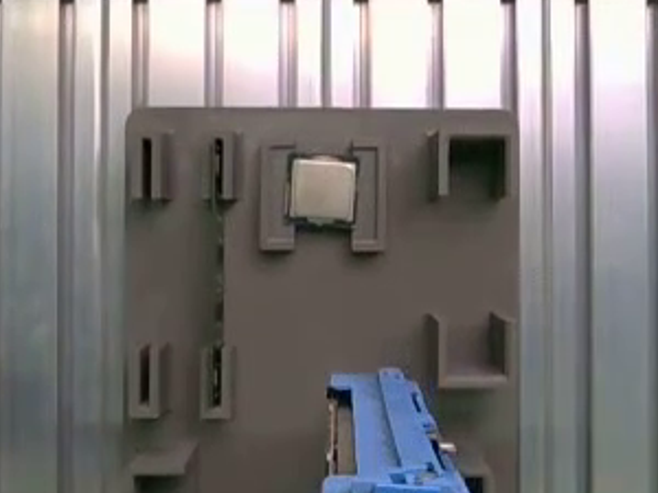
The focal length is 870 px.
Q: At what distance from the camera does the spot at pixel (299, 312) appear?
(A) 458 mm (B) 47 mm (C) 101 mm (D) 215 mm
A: A
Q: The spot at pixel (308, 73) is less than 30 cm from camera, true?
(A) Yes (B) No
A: B
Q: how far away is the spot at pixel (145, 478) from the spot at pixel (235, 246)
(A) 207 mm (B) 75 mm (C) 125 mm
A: C
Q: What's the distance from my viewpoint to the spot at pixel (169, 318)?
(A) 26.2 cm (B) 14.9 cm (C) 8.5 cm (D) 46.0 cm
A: D
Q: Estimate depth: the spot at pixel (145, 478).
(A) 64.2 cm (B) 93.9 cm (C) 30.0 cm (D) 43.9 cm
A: D
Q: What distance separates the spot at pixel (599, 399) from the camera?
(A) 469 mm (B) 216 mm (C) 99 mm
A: A
